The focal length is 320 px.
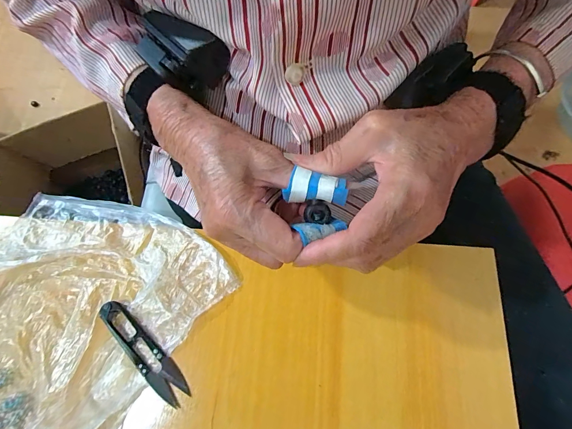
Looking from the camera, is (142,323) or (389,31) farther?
(142,323)

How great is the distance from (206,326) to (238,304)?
0.032m

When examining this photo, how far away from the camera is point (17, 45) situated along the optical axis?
3.755 ft

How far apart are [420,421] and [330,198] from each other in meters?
0.184

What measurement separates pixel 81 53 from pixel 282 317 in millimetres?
256

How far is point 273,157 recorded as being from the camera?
207 millimetres

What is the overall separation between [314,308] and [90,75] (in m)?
0.255

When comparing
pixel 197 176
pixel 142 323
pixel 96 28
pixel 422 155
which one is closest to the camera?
pixel 422 155

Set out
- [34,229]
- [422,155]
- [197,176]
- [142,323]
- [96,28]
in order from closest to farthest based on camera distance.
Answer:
[422,155]
[197,176]
[96,28]
[142,323]
[34,229]

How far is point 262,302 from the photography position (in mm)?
278

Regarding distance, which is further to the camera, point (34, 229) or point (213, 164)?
point (34, 229)

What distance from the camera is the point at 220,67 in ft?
0.725

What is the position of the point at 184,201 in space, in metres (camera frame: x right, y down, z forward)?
(-0.108, -0.014, 0.342)

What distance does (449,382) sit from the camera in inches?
9.78

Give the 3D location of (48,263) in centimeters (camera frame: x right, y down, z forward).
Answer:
(-22.0, 4.5, 29.8)

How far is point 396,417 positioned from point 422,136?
20.6 cm

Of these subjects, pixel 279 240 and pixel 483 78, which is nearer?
pixel 279 240

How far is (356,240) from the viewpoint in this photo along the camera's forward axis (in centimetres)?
17.5

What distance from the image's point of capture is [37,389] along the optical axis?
0.848 feet

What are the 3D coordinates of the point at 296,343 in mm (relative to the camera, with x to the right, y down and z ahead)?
(9, 106, 265)

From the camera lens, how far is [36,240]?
30.7 cm

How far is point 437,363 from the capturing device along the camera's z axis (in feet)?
0.833

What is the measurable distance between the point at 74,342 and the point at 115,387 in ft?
0.175
